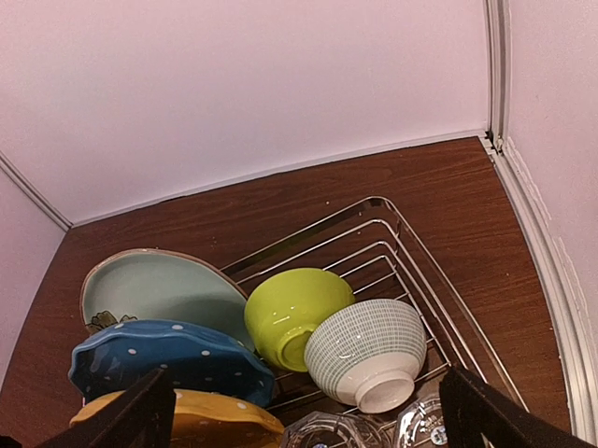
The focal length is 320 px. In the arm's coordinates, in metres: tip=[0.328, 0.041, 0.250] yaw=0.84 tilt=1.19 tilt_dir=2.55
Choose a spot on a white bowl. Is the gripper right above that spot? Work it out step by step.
White bowl: at (366, 352)
Where the gripper would land: (371, 426)
Error right in the picture ≈ 0.001 m
Error up in the picture ≈ 0.056 m
Picture right, in the arm's axes = (cos(yaw), sin(yaw)) = (cos(0.84), sin(0.84)) = (0.667, 0.745)
Picture up, in the arm's axes = (-sin(yaw), cos(yaw)) = (-0.745, 0.667)
Move = error right × picture right + error up × picture up = 0.001 × (0.667, 0.745) + 0.056 × (-0.745, 0.667) = (-0.041, 0.038) m
New position = tip + move = (0.328, 0.041) + (-0.041, 0.038) = (0.287, 0.079) m
Length of the move = √((-0.041)² + 0.038²) = 0.056 m
Lined up (within 0.02 m)? 0.056 ≥ 0.02, so no
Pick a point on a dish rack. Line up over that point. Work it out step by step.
Dish rack: at (366, 243)
Where the gripper would land: (371, 426)
Error right in the picture ≈ 0.004 m
Error up in the picture ≈ 0.241 m
Picture right, in the arm's axes = (cos(yaw), sin(yaw)) = (cos(0.84), sin(0.84)) = (0.667, 0.745)
Picture up, in the arm's axes = (-sin(yaw), cos(yaw)) = (-0.745, 0.667)
Move = error right × picture right + error up × picture up = 0.004 × (0.667, 0.745) + 0.241 × (-0.745, 0.667) = (-0.177, 0.164) m
New position = tip + move = (0.328, 0.041) + (-0.177, 0.164) = (0.151, 0.205) m
Length of the move = √((-0.177)² + 0.164²) = 0.241 m
Lined up before the move (within 0.02 m)? 0.241 ≥ 0.02, so no
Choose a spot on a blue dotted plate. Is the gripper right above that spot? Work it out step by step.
Blue dotted plate: at (204, 359)
Where the gripper would land: (371, 426)
Error right in the picture ≈ -0.134 m
Error up in the picture ≈ 0.058 m
Picture right, in the arm's axes = (cos(yaw), sin(yaw)) = (cos(0.84), sin(0.84)) = (0.667, 0.745)
Picture up, in the arm's axes = (-sin(yaw), cos(yaw)) = (-0.745, 0.667)
Move = error right × picture right + error up × picture up = -0.134 × (0.667, 0.745) + 0.058 × (-0.745, 0.667) = (-0.133, -0.061) m
New position = tip + move = (0.328, 0.041) + (-0.133, -0.061) = (0.195, -0.020) m
Length of the move = √((-0.133)² + (-0.061)²) = 0.146 m
Lined up (within 0.02 m)? 0.146 ≥ 0.02, so no
